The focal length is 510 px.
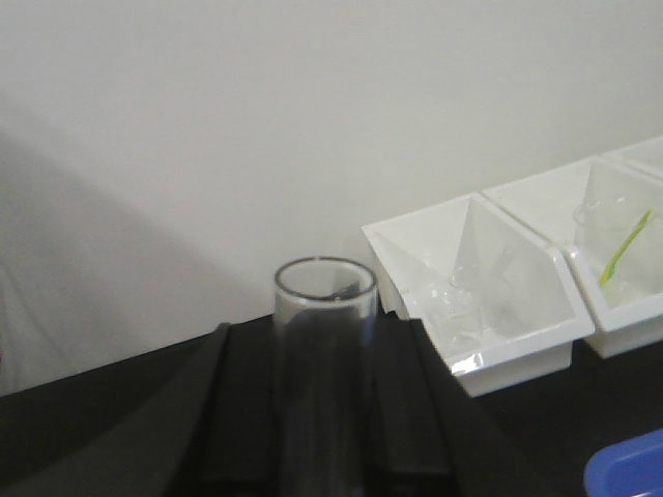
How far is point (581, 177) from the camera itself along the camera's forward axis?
2.157 ft

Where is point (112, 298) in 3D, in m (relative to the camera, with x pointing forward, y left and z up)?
(0.699, 0.287, -0.098)

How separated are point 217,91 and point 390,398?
1.933 feet

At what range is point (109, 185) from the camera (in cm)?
64.6

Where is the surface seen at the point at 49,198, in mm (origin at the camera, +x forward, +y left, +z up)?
(641, 341, 35)

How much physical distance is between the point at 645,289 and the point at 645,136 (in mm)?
272

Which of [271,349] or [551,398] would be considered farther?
[551,398]

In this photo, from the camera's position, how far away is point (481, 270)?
0.618 metres

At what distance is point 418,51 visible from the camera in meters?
0.641

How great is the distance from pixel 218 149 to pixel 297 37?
0.550ft

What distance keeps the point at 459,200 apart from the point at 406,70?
0.579 ft

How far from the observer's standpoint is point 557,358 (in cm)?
49.7

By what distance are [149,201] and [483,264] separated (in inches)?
16.65

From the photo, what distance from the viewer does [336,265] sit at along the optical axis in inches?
4.21

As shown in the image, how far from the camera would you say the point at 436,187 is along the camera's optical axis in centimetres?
70.9

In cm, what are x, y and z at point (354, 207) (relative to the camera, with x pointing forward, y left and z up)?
(70.2, -4.2, 2.6)

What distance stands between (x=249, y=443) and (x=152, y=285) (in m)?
0.663

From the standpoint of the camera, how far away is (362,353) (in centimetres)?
9.2

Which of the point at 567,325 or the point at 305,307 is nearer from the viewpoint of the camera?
the point at 305,307

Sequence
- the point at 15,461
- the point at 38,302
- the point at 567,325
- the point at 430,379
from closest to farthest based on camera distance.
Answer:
1. the point at 430,379
2. the point at 567,325
3. the point at 15,461
4. the point at 38,302

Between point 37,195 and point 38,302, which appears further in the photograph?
point 38,302

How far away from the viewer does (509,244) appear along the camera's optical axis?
1.841 feet

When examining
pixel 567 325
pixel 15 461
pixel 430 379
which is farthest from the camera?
pixel 15 461
